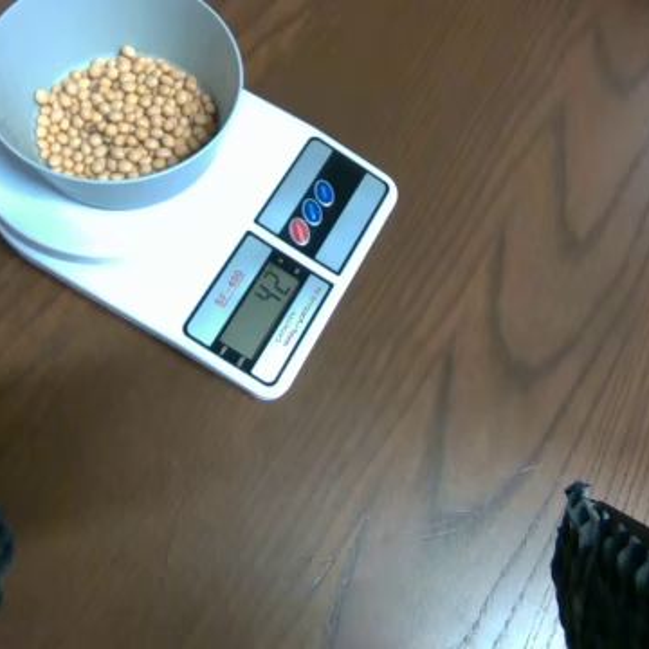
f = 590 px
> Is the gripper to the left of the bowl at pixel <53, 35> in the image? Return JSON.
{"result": false}
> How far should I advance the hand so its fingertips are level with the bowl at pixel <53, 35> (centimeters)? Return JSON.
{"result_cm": 25.9}
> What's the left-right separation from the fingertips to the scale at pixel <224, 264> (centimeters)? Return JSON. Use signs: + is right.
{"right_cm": -3.3}
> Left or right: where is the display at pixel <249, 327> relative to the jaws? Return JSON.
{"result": "left"}
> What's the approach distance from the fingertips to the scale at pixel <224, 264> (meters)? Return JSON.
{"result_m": 0.223}
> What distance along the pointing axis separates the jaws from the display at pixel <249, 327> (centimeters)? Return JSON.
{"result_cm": 20.3}
